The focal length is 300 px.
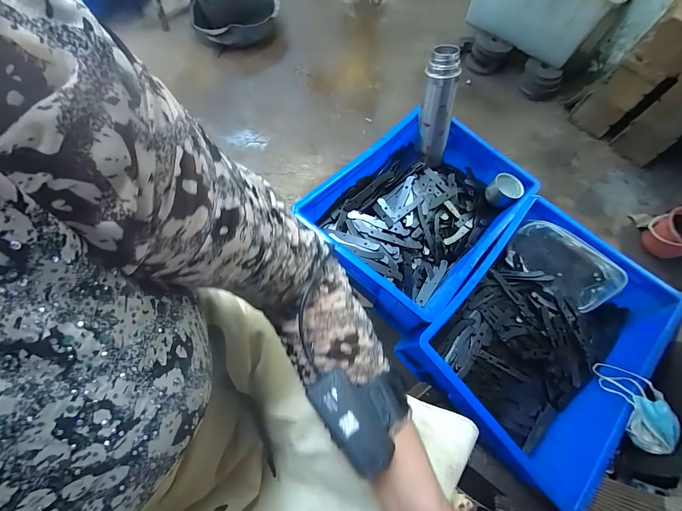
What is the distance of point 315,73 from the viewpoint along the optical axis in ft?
5.964

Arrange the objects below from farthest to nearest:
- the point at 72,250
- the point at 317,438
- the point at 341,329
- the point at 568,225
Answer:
the point at 568,225 → the point at 317,438 → the point at 341,329 → the point at 72,250

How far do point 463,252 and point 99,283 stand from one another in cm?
58.8

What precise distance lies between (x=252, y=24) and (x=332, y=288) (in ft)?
6.682

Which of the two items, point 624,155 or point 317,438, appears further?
point 624,155

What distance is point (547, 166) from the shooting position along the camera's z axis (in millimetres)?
1798

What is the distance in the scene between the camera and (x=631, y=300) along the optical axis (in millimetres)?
574

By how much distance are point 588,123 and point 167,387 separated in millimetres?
2248

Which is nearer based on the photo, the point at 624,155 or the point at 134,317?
the point at 134,317

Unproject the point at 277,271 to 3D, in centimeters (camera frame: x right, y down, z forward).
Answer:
(-4.6, 1.2, 22.3)

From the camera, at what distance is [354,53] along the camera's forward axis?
1.893m

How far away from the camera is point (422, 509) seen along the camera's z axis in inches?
8.66

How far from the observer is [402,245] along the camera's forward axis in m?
0.588

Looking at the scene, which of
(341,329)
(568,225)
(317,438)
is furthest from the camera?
(568,225)

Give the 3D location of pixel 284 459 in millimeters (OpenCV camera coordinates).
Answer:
(-69, 248, 370)

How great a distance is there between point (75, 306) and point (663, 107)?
2.259 m

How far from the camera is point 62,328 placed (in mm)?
130

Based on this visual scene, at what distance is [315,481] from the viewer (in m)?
0.352

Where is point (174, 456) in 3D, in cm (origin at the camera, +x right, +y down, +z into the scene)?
(-10.1, 12.1, 18.4)

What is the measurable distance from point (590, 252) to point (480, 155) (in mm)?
285

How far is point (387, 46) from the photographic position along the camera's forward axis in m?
1.895

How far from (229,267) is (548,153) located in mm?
2131

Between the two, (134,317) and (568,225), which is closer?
(134,317)
